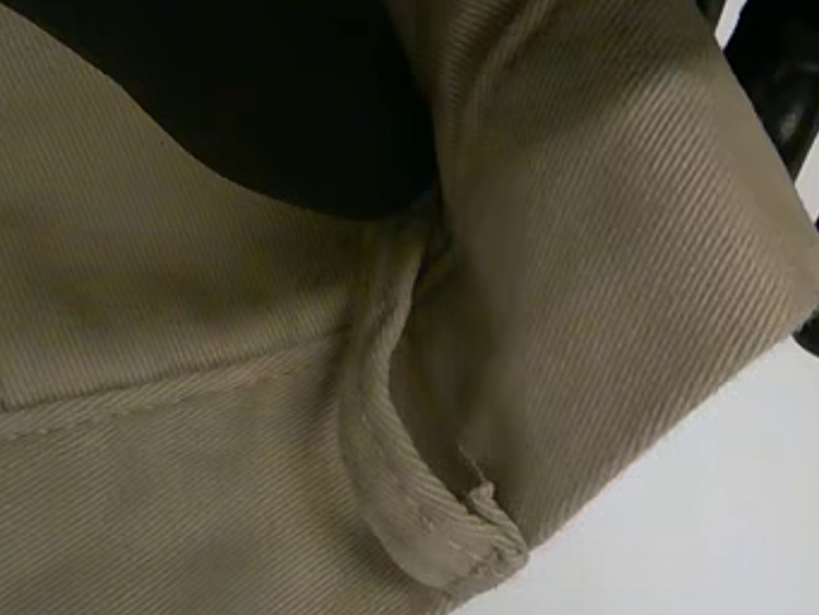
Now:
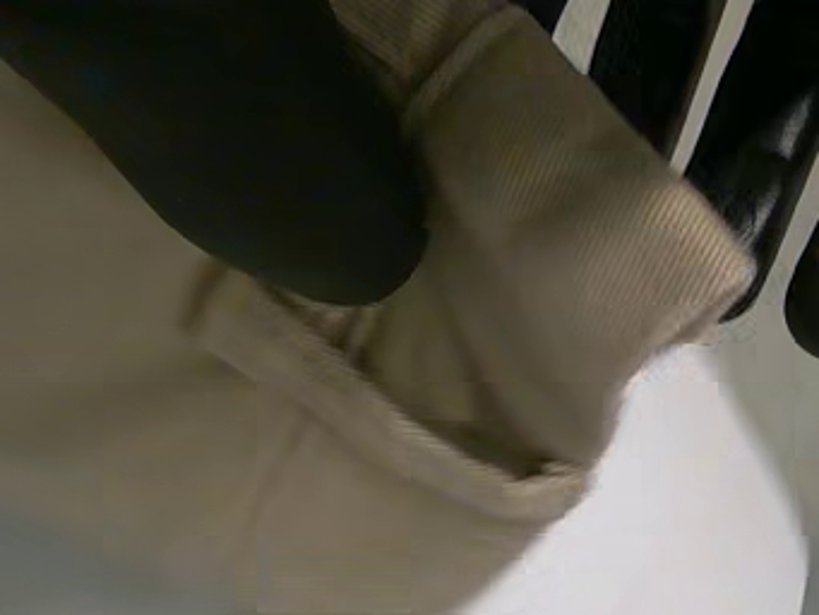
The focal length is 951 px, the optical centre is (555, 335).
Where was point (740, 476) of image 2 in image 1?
out of view
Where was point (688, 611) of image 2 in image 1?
out of view
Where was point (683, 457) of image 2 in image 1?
out of view
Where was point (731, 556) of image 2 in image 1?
out of view
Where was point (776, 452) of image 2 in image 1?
out of view
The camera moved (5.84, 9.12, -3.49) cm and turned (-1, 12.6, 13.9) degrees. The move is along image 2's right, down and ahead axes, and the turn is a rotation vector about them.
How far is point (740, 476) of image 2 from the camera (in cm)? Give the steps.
Same point in image 1: out of view, so can't triangulate
Depth by eye ≈ 63.7 cm
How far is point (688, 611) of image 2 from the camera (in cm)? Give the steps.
Same point in image 1: out of view, so can't triangulate
Depth by eye ≈ 48.2 cm
